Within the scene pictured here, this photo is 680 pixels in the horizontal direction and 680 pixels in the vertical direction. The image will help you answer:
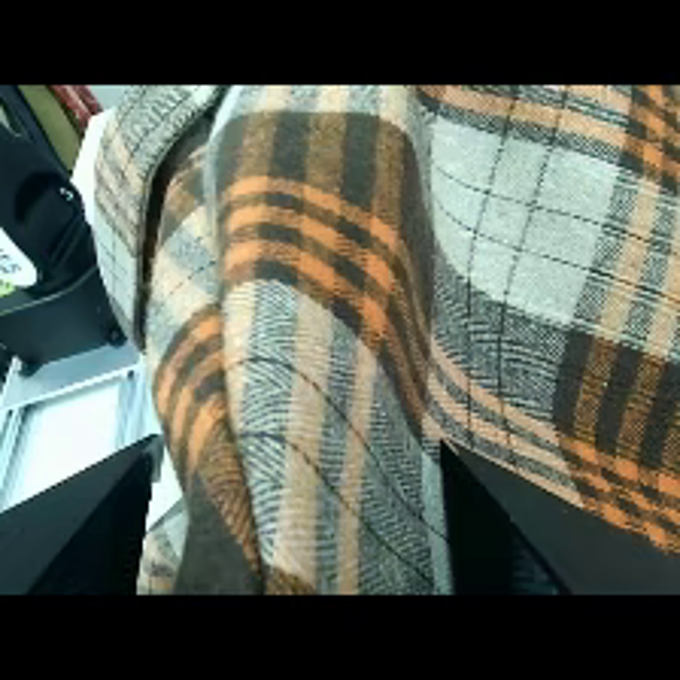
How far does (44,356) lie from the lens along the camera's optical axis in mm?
719

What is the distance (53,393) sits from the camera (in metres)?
0.69

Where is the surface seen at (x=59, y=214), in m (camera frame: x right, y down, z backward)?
(-0.215, -0.149, -0.634)

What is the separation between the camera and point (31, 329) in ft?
2.25

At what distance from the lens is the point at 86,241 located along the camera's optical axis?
65.4 cm

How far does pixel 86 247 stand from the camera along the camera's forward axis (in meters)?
0.65

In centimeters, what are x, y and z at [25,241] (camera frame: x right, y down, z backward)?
(-23.4, -11.9, -60.6)

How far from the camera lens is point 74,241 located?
25.38 inches

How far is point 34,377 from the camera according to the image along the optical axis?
0.72 m

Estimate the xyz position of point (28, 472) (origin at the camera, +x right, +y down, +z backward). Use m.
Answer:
(-0.244, 0.086, -0.637)

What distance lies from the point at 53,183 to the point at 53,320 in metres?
0.13

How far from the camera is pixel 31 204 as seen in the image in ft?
2.01

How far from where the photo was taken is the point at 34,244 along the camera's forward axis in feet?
2.02
